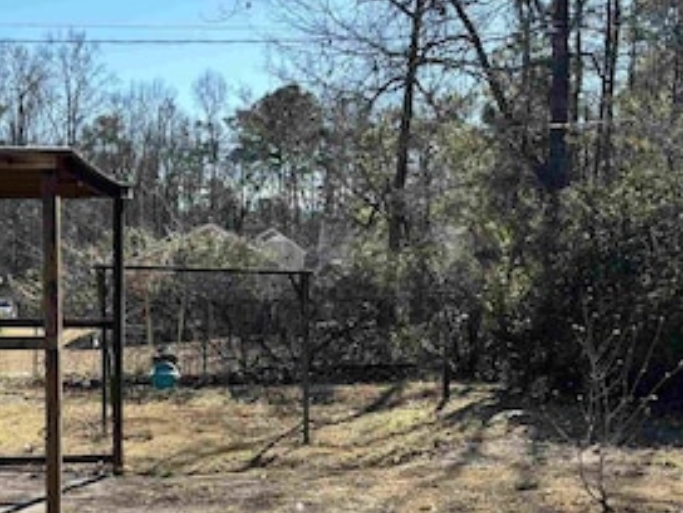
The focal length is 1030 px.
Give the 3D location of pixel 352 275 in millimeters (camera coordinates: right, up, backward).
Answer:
(169, -315, -16186)

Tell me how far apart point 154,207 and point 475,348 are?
83.0 ft

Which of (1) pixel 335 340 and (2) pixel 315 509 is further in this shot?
(1) pixel 335 340

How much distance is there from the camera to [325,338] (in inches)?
634

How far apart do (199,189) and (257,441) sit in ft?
98.3

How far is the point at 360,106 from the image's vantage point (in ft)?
61.4

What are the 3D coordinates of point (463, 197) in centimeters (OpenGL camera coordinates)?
(190, 89, -1648)

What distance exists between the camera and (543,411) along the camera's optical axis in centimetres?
1168

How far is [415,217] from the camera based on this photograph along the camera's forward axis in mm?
18434

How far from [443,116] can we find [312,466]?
1101 cm

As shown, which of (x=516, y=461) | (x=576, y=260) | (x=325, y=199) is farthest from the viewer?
(x=325, y=199)

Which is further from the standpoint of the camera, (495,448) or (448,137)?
(448,137)

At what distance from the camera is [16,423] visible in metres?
11.5

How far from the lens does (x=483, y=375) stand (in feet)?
48.7

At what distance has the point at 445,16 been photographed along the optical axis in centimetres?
1681

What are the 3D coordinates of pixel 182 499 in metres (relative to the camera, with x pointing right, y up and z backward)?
(-1.16, -1.76, -7.31)

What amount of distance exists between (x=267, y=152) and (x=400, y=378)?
2307 cm

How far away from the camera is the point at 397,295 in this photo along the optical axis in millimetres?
15920

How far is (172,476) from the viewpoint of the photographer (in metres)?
8.30

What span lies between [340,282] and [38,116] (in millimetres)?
24881

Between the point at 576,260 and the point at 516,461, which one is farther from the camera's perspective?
the point at 576,260

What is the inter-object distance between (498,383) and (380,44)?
601 cm

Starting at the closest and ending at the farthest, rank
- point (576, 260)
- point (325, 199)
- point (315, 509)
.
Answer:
1. point (315, 509)
2. point (576, 260)
3. point (325, 199)
